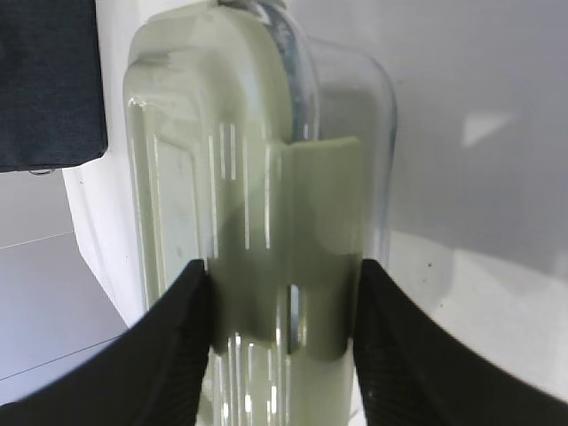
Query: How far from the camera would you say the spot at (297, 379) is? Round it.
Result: 10 cm.
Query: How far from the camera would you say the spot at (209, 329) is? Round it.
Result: 11 cm.
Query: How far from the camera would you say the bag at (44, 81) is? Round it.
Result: 40 cm.
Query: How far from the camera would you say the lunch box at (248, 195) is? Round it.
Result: 10 cm.
